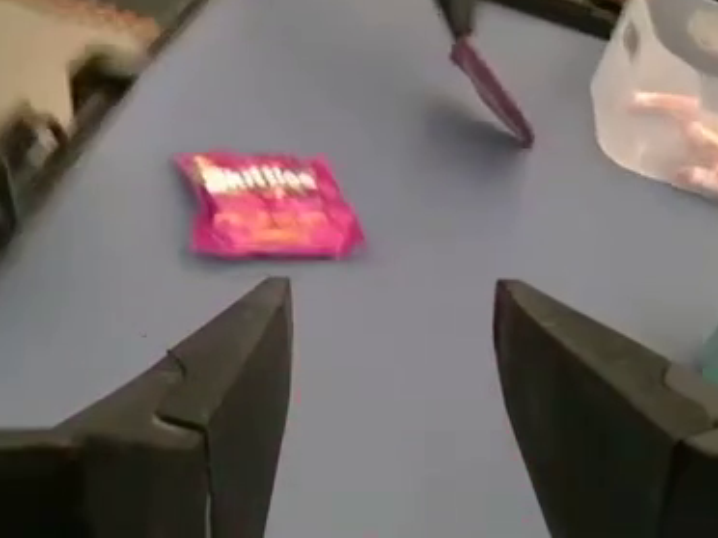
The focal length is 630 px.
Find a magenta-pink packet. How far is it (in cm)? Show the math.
Pixel: (275, 211)
Endpoints: (199, 204), (348, 204)
Span in pixels = 348 - 199 = 149 px
True span ≈ 7.3 cm
Distance = focal length × true span / span in pixels = 630 × 7.3 / 149 = 30.9 cm
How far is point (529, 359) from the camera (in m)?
0.09
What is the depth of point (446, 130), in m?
0.39
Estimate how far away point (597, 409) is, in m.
0.07
